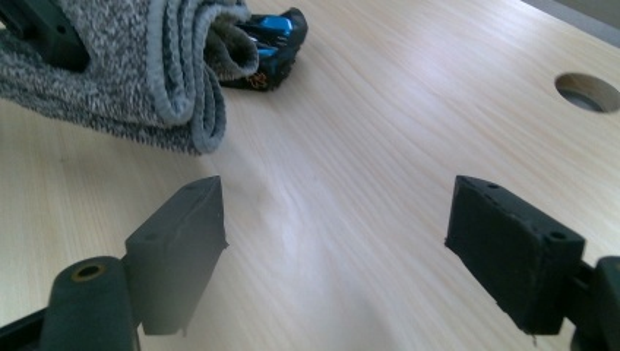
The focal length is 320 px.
(1) The glove @ (x=130, y=66) — depth? Tell me briefly.
Solution: The camera is separated from the glove @ (x=130, y=66) by 10.4cm.
(2) The spot at pixel (x=190, y=21) — depth? Answer in a sentence.
Solution: The photo places the spot at pixel (x=190, y=21) at a depth of 10.7cm.
(3) For this image, is the spot at pixel (x=347, y=268) less than 7.3cm away from the camera?
Solution: nope
(4) How much distance separates the camera from the spot at pixel (x=176, y=106)? Answer in a sentence.
Solution: Measured from the camera, the spot at pixel (x=176, y=106) is 10.8cm away.
(5) How far are the glove @ (x=130, y=66) and the spot at pixel (x=190, y=21) from each other? Answer in a sentence.
Solution: The glove @ (x=130, y=66) and the spot at pixel (x=190, y=21) sit about 2.5cm from each other.
(6) checking depth order, the spot at pixel (x=161, y=60) or the spot at pixel (x=357, y=306) nearer the camera? Answer in a sentence.
Solution: Comparing how far the spot at pixel (x=161, y=60) and the spot at pixel (x=357, y=306) are from the camera, the nearer is the spot at pixel (x=161, y=60).
(7) Identify the one closer to the camera: the spot at pixel (x=144, y=48) or the spot at pixel (x=342, y=214). Answer in a sentence.
Solution: Looking at the spot at pixel (x=144, y=48) and the spot at pixel (x=342, y=214), what sits nearer the lens is the spot at pixel (x=144, y=48).
